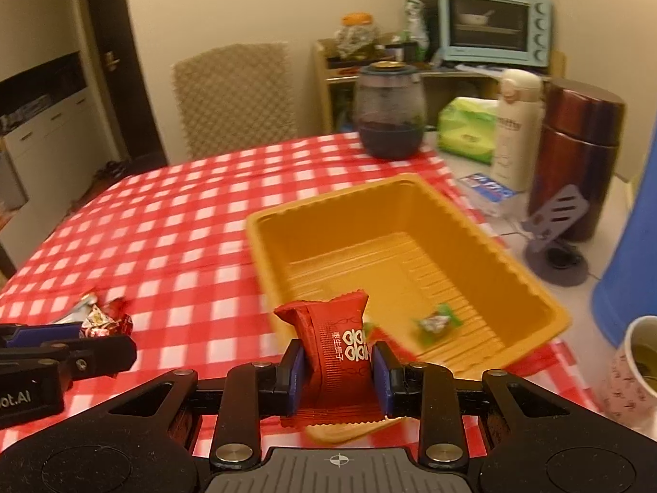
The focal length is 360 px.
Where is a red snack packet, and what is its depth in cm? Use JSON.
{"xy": [338, 393], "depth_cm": 12.5}
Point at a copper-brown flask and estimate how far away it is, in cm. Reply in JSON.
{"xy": [583, 116], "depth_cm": 31.4}
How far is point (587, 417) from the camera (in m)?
0.059
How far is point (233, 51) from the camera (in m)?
1.049
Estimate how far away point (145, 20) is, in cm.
105.7
